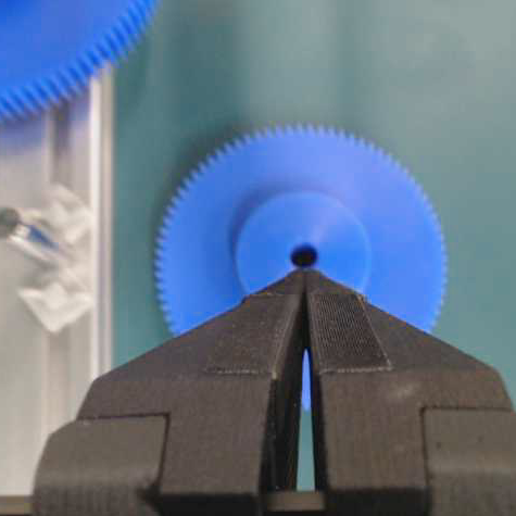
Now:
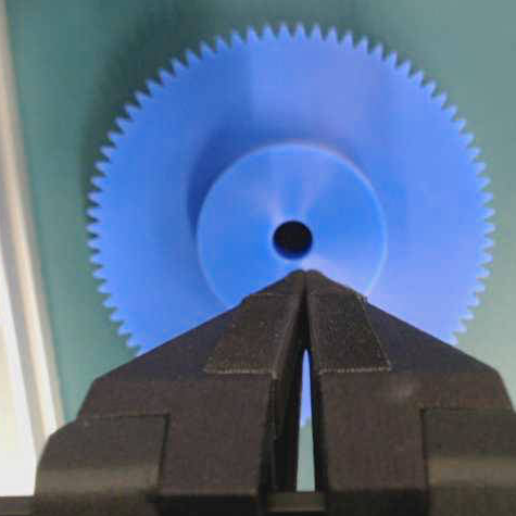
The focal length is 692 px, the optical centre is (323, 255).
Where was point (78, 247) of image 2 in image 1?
[143, 278]
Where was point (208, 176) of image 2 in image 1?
[244, 220]
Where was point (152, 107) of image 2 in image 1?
[208, 175]
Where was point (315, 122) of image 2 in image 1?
[320, 186]
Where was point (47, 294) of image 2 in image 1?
[114, 314]
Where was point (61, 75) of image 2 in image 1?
[144, 160]
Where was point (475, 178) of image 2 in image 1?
[433, 224]
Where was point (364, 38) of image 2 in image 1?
[353, 134]
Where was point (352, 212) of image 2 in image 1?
[347, 239]
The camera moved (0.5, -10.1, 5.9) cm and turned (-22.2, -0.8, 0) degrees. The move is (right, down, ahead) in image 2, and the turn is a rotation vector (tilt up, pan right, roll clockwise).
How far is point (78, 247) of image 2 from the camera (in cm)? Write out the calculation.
Same point in image 1: (143, 278)
Lens distortion: small
Without the rotation = (143, 278) rotated by (22.2, 0.8, 0) degrees = (142, 0)
Shift in y = 0 - 247 = -247 px
Pixels from centre = 0 - 255 = -255 px
Depth = (focal length * move down - pixels from centre * move ahead) / shift = (692 * (-10.1) - (-255) * 5.9) / (-247) = (-6989.2 - (-1504.5)) / (-247) = -5484.7 / (-247) = 22.2 cm
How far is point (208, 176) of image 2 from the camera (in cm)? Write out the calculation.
Same point in image 1: (244, 220)
Lens distortion: small
Without the rotation = (244, 220) rotated by (22.2, 0.8, 0) degrees = (246, -69)
Shift in y = -69 - 176 = -245 px
Pixels from centre = -69 - 255 = -324 px
Depth = (focal length * move down - pixels from centre * move ahead) / shift = (692 * (-10.1) - (-324) * 5.9) / (-245) = (-6989.2 - (-1911.6)) / (-245) = -5077.6 / (-245) = 20.7 cm
